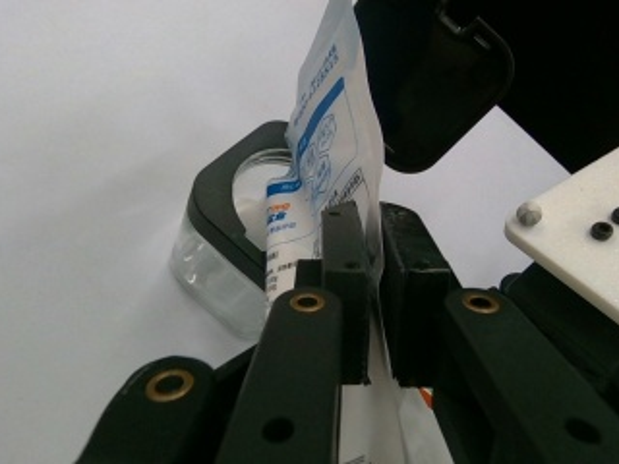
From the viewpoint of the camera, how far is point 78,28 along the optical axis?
0.932 ft

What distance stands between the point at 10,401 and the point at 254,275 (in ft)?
0.389

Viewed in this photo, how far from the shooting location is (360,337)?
0.268 ft

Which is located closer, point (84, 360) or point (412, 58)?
point (412, 58)

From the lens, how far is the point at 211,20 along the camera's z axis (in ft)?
1.107

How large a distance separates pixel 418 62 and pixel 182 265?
147 millimetres

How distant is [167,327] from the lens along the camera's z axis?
0.720 ft

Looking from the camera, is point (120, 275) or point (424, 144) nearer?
point (424, 144)

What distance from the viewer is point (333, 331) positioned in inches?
2.60

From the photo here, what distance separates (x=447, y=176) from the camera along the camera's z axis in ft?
1.202

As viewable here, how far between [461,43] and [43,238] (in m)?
0.218

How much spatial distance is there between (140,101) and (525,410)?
0.285m

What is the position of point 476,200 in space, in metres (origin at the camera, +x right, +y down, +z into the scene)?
(0.149, -0.028, 0.368)

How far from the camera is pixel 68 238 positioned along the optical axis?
0.725 feet

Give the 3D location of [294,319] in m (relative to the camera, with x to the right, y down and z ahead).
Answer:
(-0.002, 0.014, 0.069)

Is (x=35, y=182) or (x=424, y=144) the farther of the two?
(x=35, y=182)

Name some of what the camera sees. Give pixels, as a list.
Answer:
- clear jar (223,240)

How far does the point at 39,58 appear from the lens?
0.860ft
